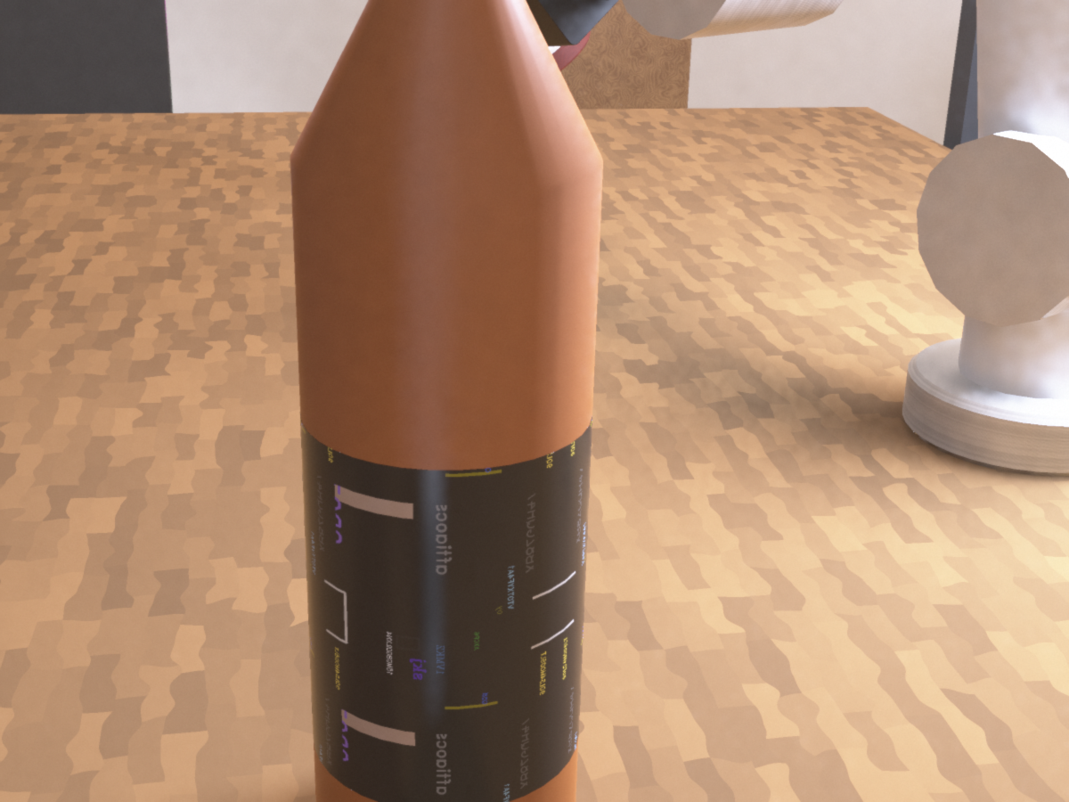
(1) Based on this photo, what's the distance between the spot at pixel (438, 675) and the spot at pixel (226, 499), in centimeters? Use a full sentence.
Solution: The distance from the spot at pixel (438, 675) to the spot at pixel (226, 499) is 32.8cm.
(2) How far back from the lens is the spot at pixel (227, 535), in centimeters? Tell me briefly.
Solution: The spot at pixel (227, 535) sits 69.0cm from the camera.
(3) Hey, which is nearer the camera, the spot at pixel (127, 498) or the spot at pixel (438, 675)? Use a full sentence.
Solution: Looking at the spot at pixel (127, 498) and the spot at pixel (438, 675), what sits nearer the lens is the spot at pixel (438, 675).
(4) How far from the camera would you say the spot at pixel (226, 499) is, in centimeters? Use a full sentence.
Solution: The camera sees the spot at pixel (226, 499) at a depth of 72.5cm.
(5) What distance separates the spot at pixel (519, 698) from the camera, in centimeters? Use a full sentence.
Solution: Measured from the camera, the spot at pixel (519, 698) is 43.5cm away.
